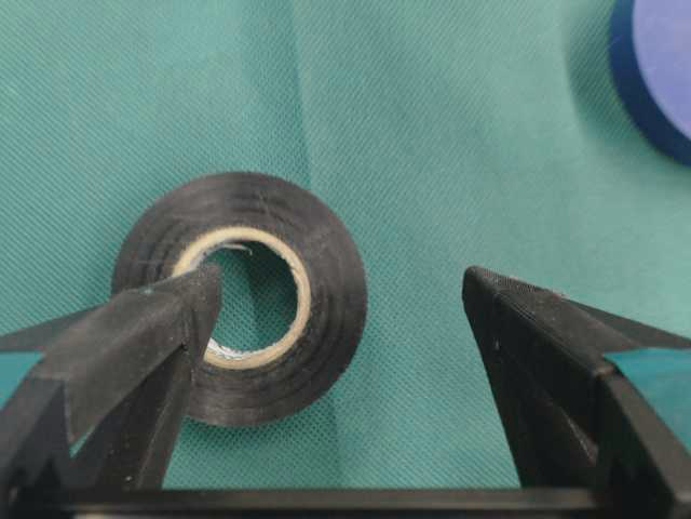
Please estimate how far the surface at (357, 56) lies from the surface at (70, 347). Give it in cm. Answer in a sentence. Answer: The straight-line distance between the surface at (357, 56) and the surface at (70, 347) is 13.7 cm.
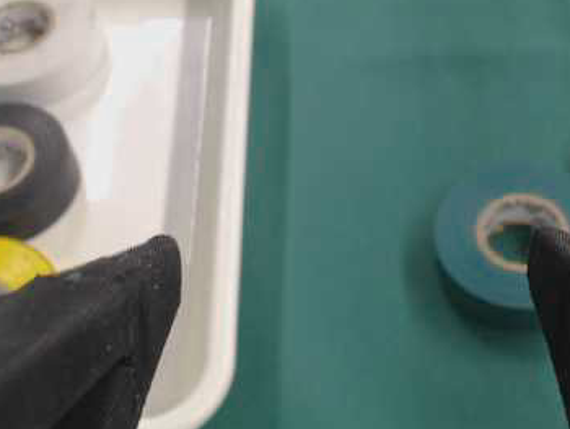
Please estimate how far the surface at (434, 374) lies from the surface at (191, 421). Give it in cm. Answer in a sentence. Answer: The straight-line distance between the surface at (434, 374) and the surface at (191, 421) is 10.0 cm.
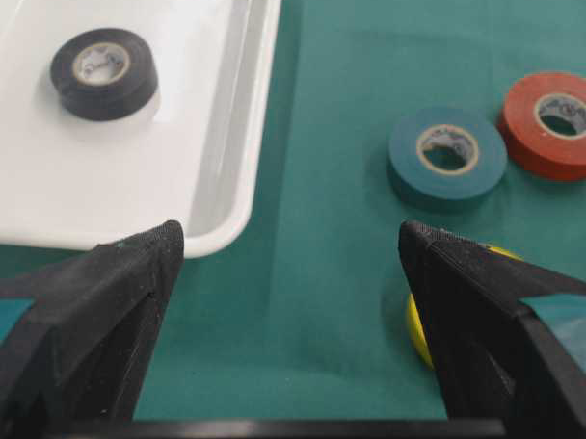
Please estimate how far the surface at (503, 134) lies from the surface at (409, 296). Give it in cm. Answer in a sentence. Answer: The straight-line distance between the surface at (503, 134) and the surface at (409, 296) is 12.7 cm.
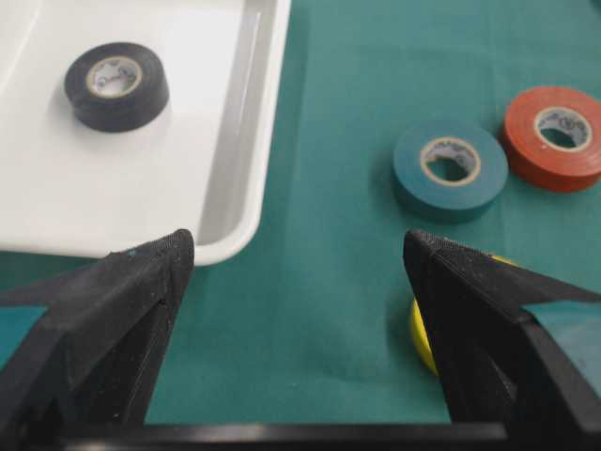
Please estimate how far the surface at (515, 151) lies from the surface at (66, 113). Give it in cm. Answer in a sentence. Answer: The straight-line distance between the surface at (515, 151) and the surface at (66, 113) is 30.2 cm.
